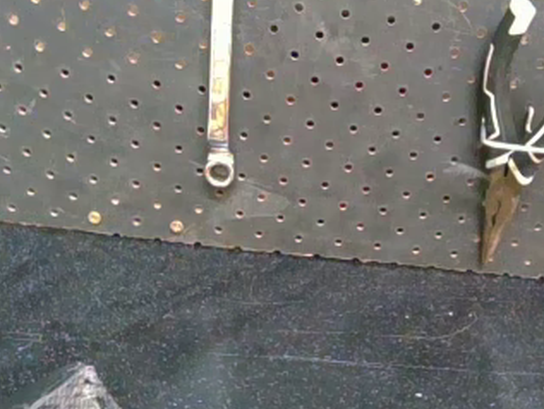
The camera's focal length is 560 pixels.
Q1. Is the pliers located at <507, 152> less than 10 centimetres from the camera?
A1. no

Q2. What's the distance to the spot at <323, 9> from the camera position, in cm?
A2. 30.8

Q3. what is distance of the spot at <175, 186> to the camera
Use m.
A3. 0.367

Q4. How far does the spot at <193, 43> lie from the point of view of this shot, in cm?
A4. 32.6

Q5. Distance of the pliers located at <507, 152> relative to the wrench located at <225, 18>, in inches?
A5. 7.1

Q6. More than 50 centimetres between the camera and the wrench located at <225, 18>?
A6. no

